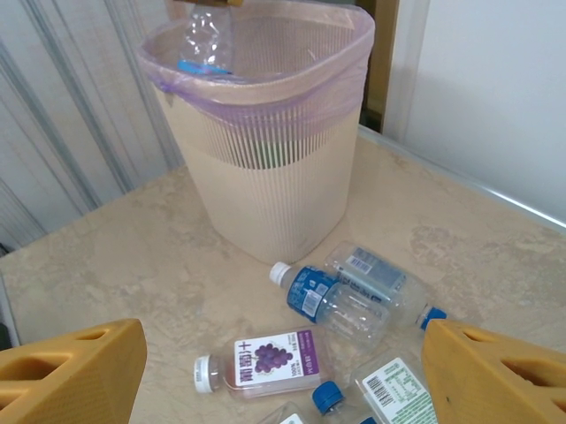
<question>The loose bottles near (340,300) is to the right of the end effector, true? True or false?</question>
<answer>true</answer>
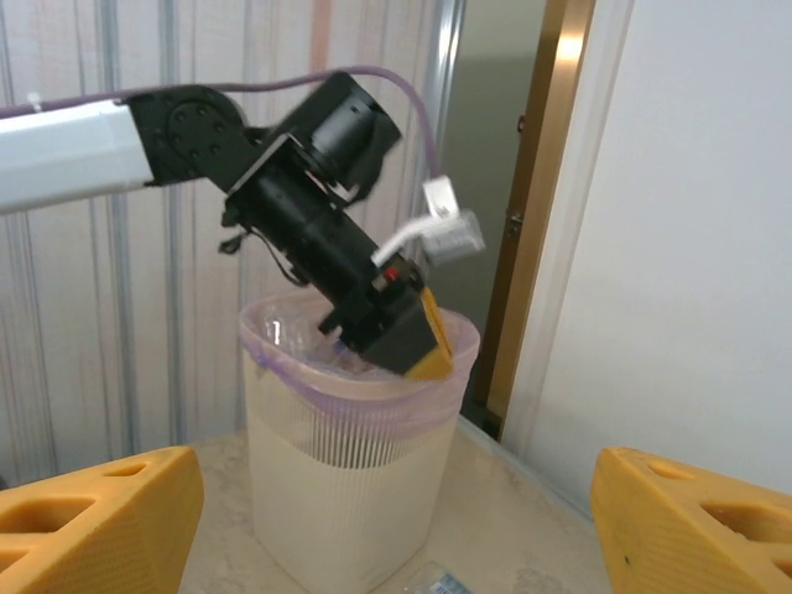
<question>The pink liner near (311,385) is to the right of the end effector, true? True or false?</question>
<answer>false</answer>
